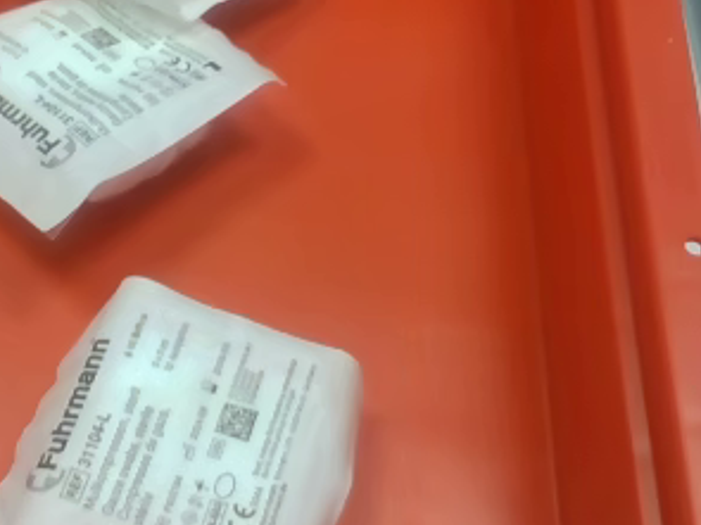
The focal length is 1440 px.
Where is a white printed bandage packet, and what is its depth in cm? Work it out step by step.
Location: (184, 466)
Edge pixels: (43, 401), (340, 509)
Size in pixels = √((340 - 43)² + (509 - 401)²) = 316 px
True size ≈ 7.4 cm
Distance = focal length × true size / size in pixels = 1440 × 7.4 / 316 = 33.7 cm
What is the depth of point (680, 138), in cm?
32.6
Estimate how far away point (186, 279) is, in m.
0.39
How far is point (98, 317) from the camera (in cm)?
35.2
